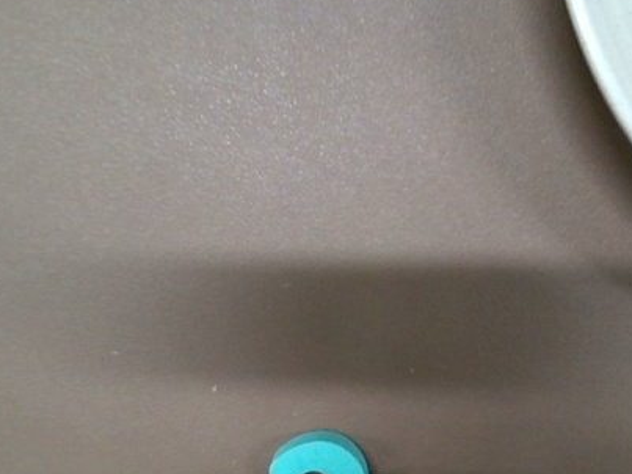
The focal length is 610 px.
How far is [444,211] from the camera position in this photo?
0.15m

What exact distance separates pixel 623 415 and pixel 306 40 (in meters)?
0.12

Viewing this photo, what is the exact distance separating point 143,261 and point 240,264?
0.02m

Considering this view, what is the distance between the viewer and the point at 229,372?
154 mm

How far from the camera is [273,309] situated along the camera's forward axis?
6.00 inches

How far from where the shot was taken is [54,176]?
155 millimetres

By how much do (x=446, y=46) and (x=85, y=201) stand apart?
9.5 centimetres

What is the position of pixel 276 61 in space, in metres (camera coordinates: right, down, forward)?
(-0.009, -0.041, 0.149)

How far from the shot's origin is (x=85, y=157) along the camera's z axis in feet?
0.51

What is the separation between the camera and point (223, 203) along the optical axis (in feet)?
0.50

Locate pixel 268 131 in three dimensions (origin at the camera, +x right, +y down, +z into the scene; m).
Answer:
(-0.011, -0.025, 0.150)

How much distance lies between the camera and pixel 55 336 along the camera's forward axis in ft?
0.52

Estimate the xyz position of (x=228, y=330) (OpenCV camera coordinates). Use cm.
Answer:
(-2.2, 2.4, 15.3)

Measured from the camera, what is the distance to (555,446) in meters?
0.15

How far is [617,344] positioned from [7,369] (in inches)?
6.09

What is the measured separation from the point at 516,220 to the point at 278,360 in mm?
69

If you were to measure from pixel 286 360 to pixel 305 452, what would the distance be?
0.077ft

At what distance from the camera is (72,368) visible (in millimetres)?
157
